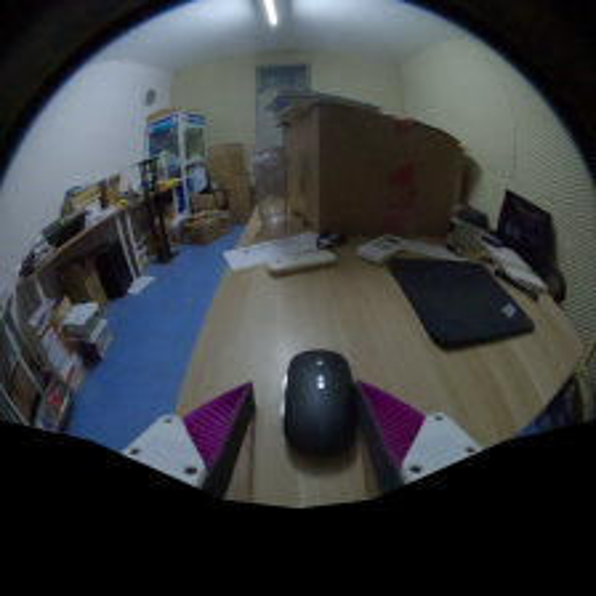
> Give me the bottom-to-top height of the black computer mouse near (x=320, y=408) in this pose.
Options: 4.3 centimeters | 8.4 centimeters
4.3 centimeters
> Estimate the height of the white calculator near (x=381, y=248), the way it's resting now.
2.0 centimeters
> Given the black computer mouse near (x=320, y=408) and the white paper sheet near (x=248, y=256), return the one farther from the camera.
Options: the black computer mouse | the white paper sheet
the white paper sheet
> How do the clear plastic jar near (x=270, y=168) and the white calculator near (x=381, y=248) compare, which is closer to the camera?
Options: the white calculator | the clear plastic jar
the white calculator
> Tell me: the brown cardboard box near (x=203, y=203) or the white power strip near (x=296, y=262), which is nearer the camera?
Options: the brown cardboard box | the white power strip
the white power strip
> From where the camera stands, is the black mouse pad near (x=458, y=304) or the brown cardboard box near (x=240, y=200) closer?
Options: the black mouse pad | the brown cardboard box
the black mouse pad
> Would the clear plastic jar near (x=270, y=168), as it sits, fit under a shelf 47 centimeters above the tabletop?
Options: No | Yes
Yes
